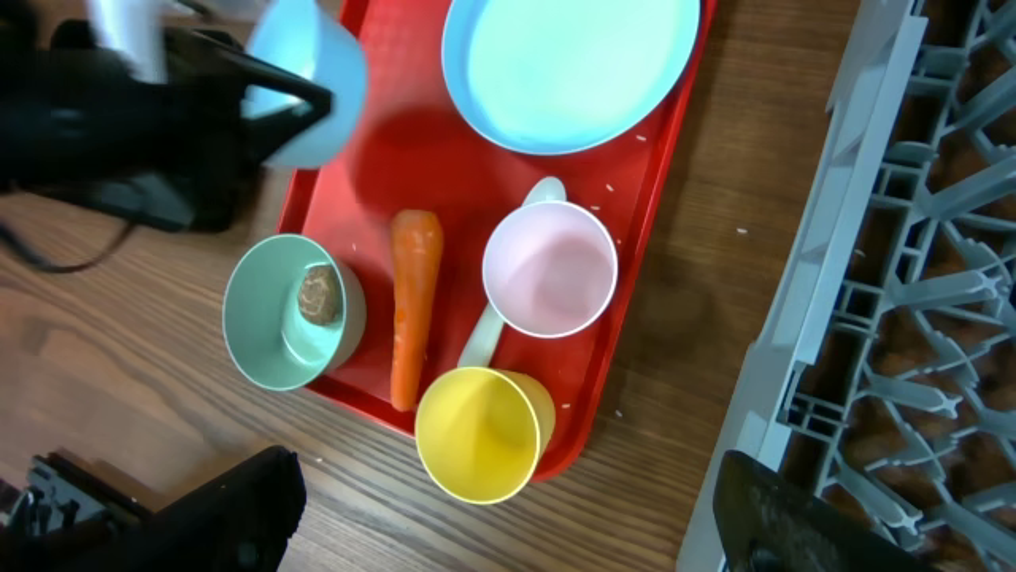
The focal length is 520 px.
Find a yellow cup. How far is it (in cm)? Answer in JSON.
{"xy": [484, 413], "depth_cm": 35.7}
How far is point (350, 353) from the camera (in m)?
0.406
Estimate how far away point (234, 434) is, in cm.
45.7
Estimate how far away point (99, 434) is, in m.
0.514
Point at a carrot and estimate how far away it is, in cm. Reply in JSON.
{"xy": [418, 237], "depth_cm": 36.5}
